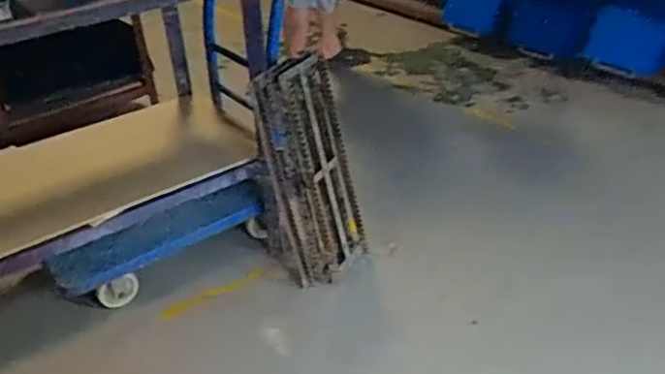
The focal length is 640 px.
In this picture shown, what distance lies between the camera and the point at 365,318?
1855mm

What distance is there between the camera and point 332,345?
1.84 meters

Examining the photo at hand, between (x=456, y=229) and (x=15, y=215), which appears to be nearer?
(x=15, y=215)

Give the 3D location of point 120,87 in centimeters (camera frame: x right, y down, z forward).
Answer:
(-86.4, -40.5, 259.9)

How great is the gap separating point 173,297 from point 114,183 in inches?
14.93

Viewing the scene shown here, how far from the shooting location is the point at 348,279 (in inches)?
73.15

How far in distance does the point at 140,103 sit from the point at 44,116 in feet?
1.27

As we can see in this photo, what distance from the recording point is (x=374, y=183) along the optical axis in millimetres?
1917

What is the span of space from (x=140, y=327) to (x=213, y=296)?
22.4cm

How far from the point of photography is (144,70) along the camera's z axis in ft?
8.22

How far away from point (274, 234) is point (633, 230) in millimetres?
1145

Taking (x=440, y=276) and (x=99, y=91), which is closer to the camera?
(x=440, y=276)

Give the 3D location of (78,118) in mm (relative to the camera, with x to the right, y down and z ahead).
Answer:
(-1069, -287, 2676)

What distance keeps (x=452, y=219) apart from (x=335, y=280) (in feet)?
1.53

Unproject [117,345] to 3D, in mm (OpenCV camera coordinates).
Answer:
(-602, 444, 1784)

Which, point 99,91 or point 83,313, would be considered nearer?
point 83,313

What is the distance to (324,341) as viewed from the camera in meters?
1.84

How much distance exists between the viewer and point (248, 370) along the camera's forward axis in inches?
73.03

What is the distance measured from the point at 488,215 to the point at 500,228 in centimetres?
5.9

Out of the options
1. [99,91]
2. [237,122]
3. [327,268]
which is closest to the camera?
[327,268]

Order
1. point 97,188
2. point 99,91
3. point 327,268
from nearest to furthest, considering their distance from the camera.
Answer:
point 97,188, point 327,268, point 99,91

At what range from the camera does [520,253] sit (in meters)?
1.99

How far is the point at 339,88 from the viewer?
282.0 cm
